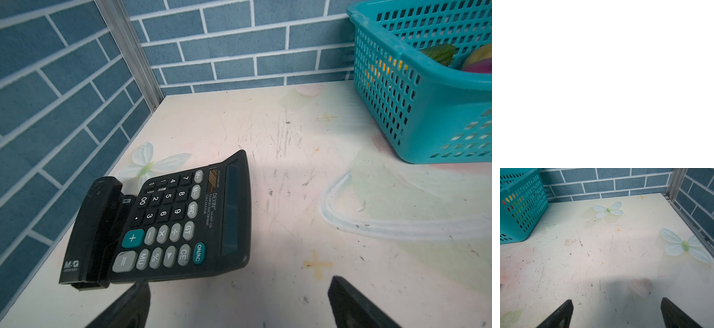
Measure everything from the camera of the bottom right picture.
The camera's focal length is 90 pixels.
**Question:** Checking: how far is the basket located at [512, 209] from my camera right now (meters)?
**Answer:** 0.228 m

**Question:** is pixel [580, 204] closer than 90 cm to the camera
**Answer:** Yes

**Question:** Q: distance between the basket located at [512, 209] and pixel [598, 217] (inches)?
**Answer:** 7.7 in

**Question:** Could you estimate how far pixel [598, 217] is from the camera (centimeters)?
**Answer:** 29.7 cm

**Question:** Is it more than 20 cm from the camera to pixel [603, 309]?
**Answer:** No

